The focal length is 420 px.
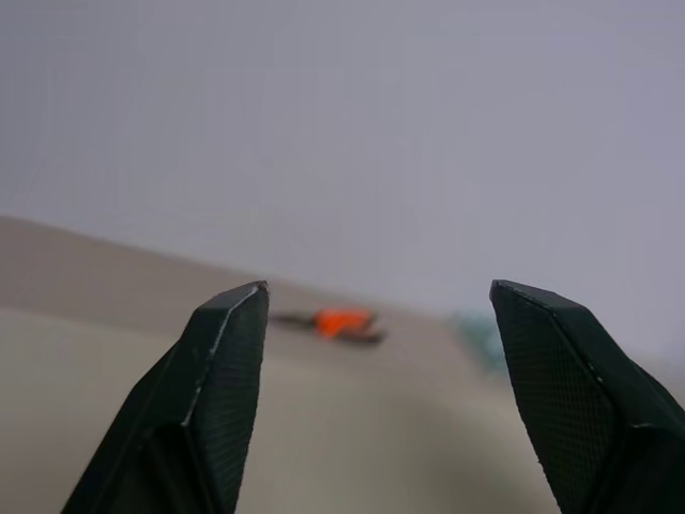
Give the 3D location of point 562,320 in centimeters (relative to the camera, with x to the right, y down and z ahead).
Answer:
(3.8, 1.1, 7.2)

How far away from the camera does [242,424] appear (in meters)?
0.076

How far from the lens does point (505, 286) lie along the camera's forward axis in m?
0.095

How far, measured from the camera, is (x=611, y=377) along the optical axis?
0.061 m

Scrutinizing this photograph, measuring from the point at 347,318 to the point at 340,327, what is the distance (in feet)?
0.085

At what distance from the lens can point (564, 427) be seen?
0.069 metres

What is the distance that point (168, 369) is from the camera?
6.3 cm

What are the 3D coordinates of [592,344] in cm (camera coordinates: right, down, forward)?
(4.0, 1.4, 6.7)

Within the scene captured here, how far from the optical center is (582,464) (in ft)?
0.212

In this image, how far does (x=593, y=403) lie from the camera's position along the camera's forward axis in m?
0.062

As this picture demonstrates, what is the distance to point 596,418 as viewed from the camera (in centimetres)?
6.1

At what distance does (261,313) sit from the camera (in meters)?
0.096

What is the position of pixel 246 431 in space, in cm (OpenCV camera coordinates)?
(-1.8, 3.2, 7.9)
